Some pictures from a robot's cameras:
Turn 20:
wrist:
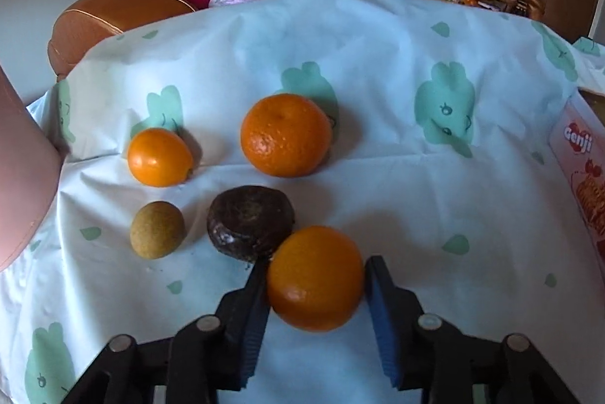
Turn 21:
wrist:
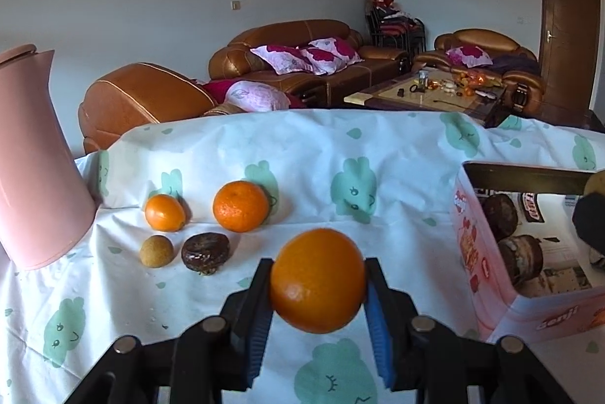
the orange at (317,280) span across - 3.4 cm
